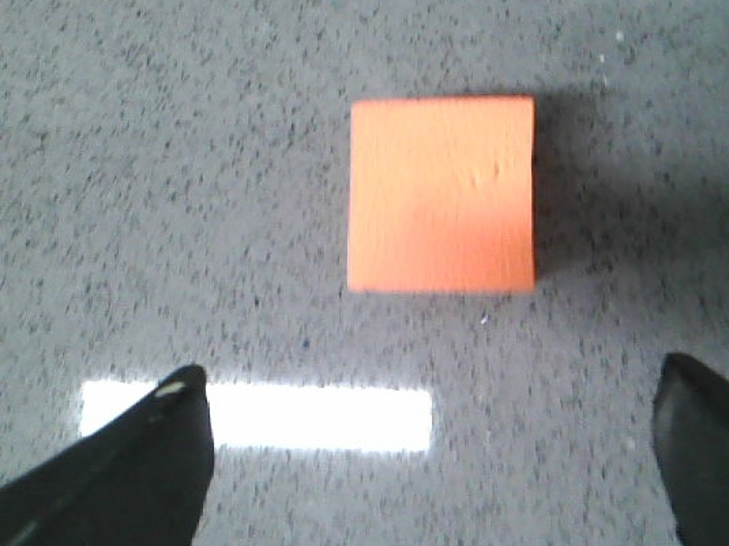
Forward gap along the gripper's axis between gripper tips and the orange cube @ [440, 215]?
The orange cube @ [440, 215] is 105 millimeters ahead.
